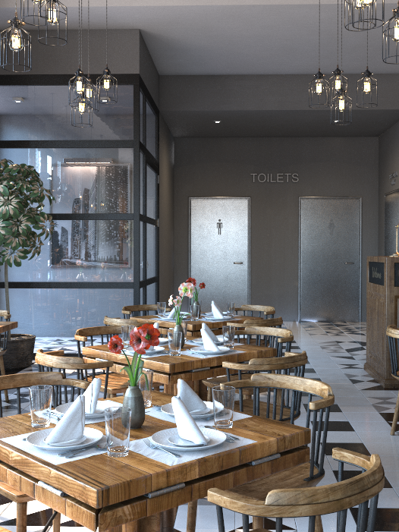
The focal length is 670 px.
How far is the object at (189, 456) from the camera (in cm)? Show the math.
Endpoints: (147, 416), (253, 442)
Real span ≈ 34.0 cm
Span in pixels = √((253 - 147)² + (442 - 416)²) = 109 px
Distance = focal length · real span / span in pixels = 670 · 34.0 / 109 = 209.0 cm
